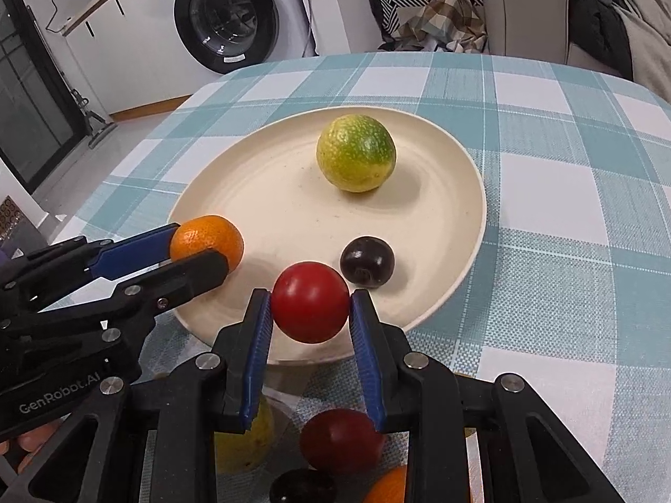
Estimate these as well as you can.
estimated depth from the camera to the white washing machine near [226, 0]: 118.1 cm
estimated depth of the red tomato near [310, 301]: 10.4 cm
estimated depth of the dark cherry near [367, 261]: 14.8 cm
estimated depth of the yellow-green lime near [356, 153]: 17.4 cm
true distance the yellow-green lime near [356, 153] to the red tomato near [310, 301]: 9.8 cm
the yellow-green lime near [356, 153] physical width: 4.7 cm
